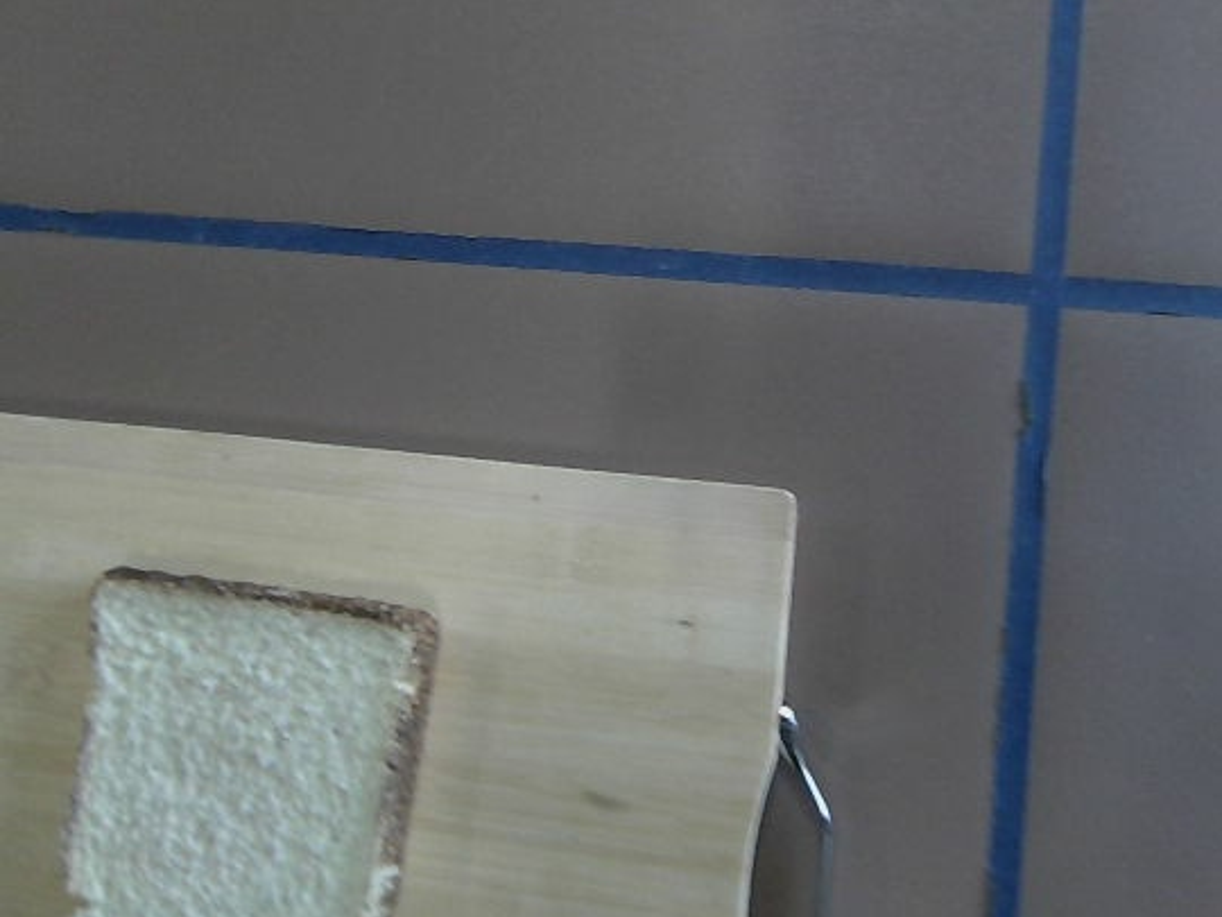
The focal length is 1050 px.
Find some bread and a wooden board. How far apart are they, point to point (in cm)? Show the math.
Bread: pixel (259, 712), depth ~ 32.8 cm
Wooden board: pixel (612, 607), depth ~ 32.7 cm
Difference across the image ~ 11.6 cm
Depth difference = 32.8 - 32.7 = 0.1 cm
Straight-line distance = sqrt(difference across the image**2 + depth difference**2) = sqrt(11.6**2 + 0.1**2) = 11.6 cm
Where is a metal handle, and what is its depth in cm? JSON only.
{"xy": [793, 755], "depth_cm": 32.8}
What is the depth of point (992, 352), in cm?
33.7
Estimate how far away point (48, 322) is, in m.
0.372
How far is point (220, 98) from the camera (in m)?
0.375
